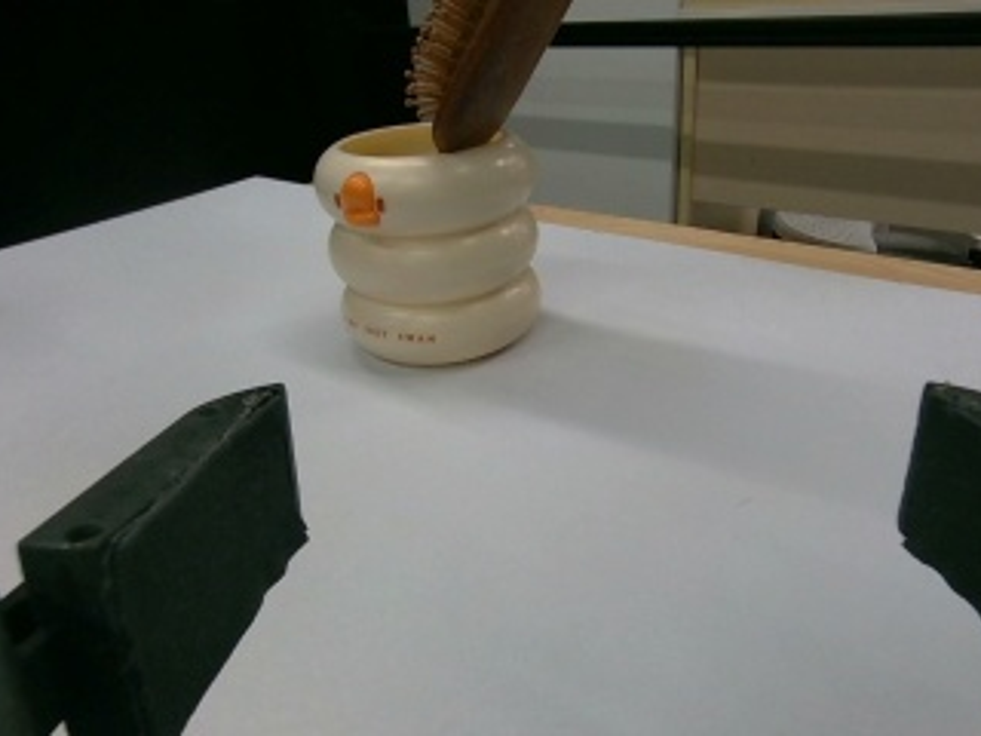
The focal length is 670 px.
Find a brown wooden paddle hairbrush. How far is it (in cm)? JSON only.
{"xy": [485, 38], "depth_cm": 24.7}
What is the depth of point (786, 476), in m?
0.240
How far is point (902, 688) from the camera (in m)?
0.168
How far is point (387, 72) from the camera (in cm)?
148.7
